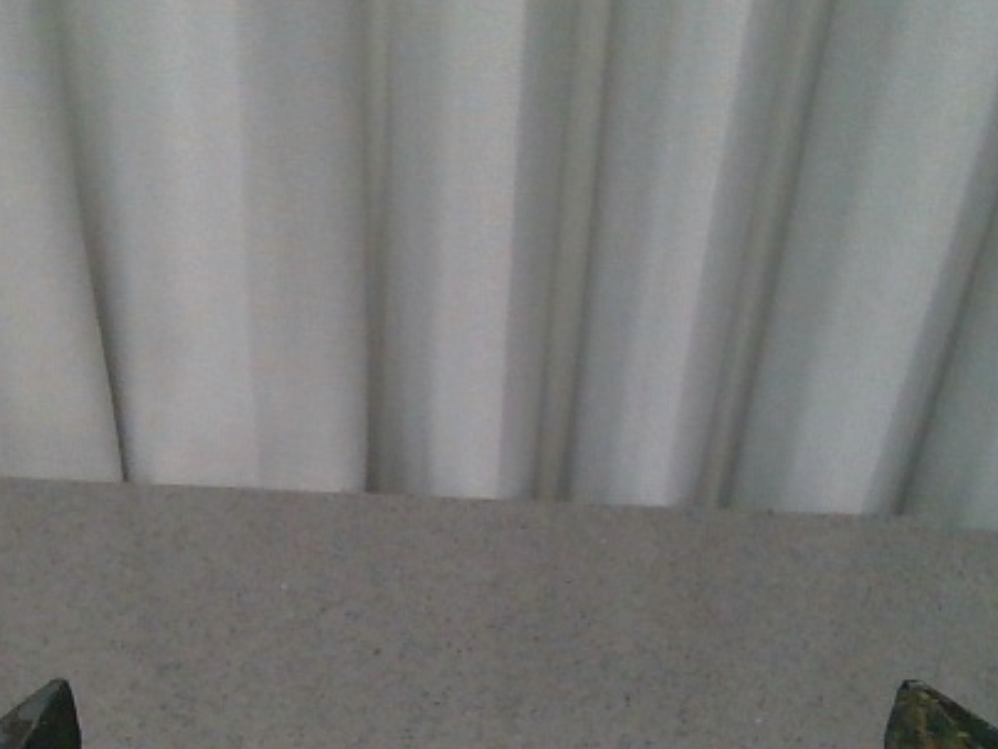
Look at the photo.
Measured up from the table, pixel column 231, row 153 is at 0.232 metres.
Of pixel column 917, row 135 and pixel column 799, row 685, pixel column 917, row 135 is higher.
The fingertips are 0.289 metres off the table.
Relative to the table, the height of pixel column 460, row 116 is 0.252 metres.
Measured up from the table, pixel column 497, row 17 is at 0.305 metres.
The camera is 0.360 metres above the table.
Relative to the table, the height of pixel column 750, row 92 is 0.268 metres.
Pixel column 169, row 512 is 0.000 metres above the table.
